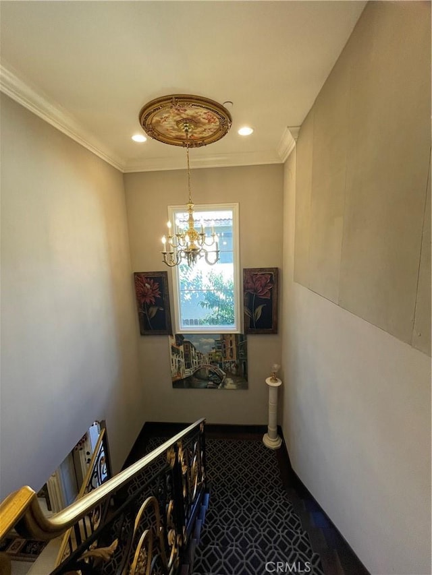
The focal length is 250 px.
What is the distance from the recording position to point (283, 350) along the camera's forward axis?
3363 millimetres

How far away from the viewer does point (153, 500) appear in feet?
4.27

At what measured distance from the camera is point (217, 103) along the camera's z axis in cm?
190

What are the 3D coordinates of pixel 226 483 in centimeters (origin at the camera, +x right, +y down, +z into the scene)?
(12, 223, 289)

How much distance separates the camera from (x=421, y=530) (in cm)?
94

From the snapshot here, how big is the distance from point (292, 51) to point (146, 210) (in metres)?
2.39

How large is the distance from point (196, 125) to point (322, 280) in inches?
64.9

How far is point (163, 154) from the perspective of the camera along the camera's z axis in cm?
302

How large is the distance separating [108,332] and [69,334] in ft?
2.28

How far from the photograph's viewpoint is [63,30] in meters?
1.25

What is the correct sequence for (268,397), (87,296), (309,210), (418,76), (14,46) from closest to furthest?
(418,76)
(14,46)
(309,210)
(87,296)
(268,397)

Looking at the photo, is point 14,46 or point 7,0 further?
point 14,46

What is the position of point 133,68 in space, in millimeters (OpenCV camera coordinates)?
(-498, -1320, 1530)

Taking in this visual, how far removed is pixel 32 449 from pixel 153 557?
1.07 m

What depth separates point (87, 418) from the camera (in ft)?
7.86

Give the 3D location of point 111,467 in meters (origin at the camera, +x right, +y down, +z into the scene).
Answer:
(-1.15, 1.98, 2.80)

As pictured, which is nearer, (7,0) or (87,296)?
(7,0)

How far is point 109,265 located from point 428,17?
2.89 metres

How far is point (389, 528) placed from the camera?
44.8 inches

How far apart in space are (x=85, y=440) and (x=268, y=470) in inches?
83.8

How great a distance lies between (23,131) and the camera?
1688 millimetres

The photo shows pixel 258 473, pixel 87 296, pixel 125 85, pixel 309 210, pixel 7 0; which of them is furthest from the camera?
pixel 258 473

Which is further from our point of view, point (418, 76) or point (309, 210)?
point (309, 210)
